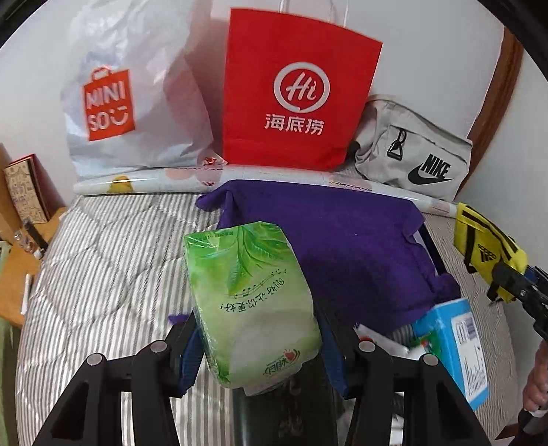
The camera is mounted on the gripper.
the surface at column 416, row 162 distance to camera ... 37.7cm
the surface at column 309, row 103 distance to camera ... 31.8cm
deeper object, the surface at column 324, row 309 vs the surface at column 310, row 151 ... the surface at column 310, row 151
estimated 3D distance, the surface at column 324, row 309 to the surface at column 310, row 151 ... 33.5cm
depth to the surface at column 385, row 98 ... 34.4cm
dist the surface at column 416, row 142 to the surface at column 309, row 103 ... 22.8cm
